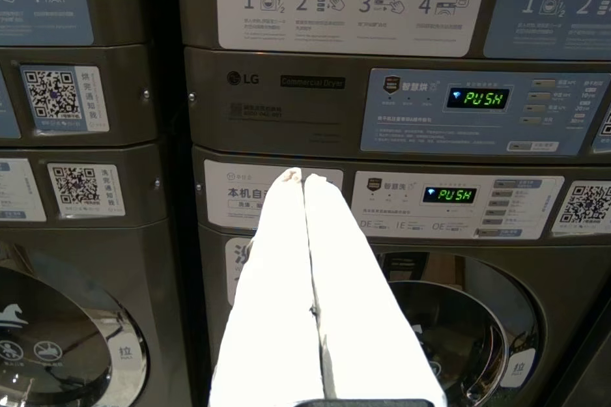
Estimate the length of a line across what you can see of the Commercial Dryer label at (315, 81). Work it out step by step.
True span ≈ 7.7 cm
Endpoints: (280, 80), (344, 83)
Apparent span = sqrt((344 - 280)^2 + (83 - 80)^2) = 64 px
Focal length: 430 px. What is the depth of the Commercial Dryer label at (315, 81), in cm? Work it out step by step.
Distance from the camera = focal length * true span / apparent span = 430 * 7.7 / 64 = 51.7 cm
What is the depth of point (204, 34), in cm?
50.4
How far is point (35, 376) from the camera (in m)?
0.881
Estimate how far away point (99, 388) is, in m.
0.882
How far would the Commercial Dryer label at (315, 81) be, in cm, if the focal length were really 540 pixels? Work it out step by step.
Distance from the camera = focal length * true span / apparent span = 540 * 7.7 / 64 = 65.0 cm
